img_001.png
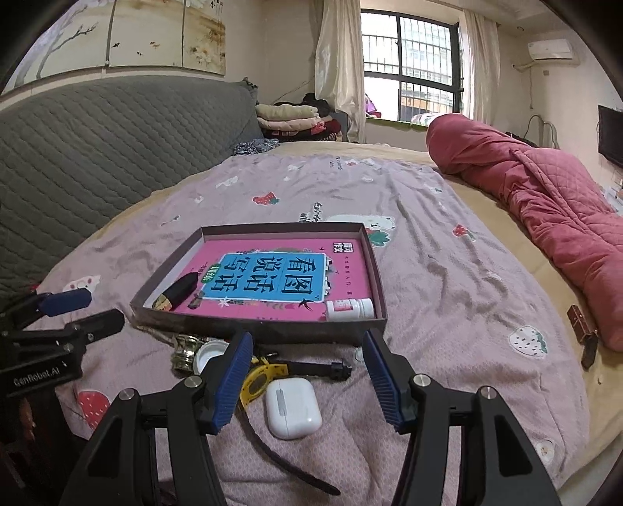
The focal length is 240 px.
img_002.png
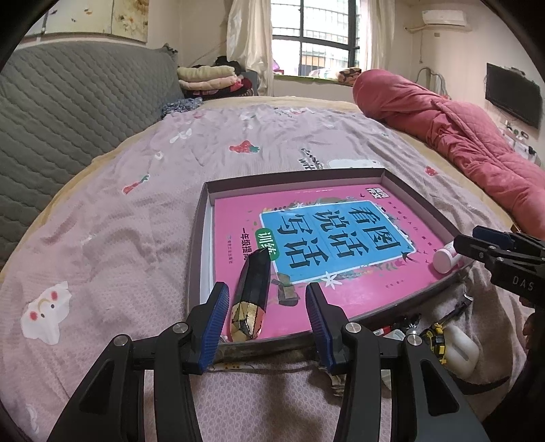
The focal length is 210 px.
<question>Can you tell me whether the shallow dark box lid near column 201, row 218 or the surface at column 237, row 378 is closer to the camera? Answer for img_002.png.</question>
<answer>the surface at column 237, row 378</answer>
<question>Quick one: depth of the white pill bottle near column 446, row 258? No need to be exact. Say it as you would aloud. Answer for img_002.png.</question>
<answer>sixteen centimetres</answer>
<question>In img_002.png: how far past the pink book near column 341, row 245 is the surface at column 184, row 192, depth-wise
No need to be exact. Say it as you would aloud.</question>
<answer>nine centimetres</answer>
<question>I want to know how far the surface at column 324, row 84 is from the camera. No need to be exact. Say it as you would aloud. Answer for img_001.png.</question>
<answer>two hundred five centimetres</answer>
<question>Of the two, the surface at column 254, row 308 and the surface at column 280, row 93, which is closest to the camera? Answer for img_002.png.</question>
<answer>the surface at column 254, row 308</answer>
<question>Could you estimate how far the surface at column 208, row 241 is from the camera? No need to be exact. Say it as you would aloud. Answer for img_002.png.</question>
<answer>twenty-two centimetres</answer>
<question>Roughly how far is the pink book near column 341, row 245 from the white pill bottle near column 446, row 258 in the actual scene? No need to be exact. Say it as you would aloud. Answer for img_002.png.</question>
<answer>twelve centimetres</answer>
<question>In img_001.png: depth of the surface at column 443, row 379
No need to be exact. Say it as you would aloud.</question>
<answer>eighteen centimetres</answer>
